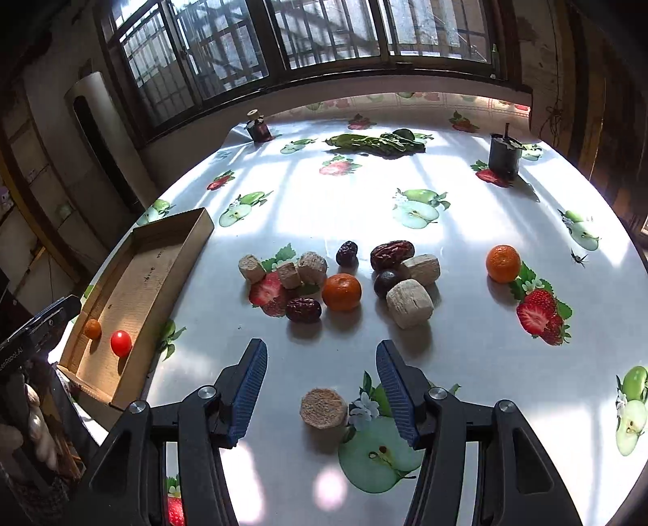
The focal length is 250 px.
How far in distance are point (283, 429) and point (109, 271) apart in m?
0.405

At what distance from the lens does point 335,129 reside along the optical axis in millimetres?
544

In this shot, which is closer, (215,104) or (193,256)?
(193,256)

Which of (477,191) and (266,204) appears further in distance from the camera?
(266,204)

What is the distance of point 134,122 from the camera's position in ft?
4.210

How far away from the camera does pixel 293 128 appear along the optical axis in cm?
61.7

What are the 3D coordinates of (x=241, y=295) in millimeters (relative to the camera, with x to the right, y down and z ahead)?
(-82, 17, 252)

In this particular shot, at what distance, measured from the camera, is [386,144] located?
38.0cm

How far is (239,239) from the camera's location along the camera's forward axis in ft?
1.043

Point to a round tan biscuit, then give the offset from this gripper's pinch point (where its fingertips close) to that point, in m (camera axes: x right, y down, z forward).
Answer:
(324, 408), offset (0.002, 0.046, 0.015)

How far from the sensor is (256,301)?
0.243 metres

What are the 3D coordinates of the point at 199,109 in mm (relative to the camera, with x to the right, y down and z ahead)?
(-851, -1196, 1290)

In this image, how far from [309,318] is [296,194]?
0.223 m

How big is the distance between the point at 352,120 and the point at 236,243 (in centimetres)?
48.5

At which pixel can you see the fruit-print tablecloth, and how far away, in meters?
(324,202), 0.326 meters

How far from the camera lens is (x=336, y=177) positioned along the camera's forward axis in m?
0.370

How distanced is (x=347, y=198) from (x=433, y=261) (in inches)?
6.65

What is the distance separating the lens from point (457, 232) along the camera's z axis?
0.244 m

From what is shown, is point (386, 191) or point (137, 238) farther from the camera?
point (137, 238)
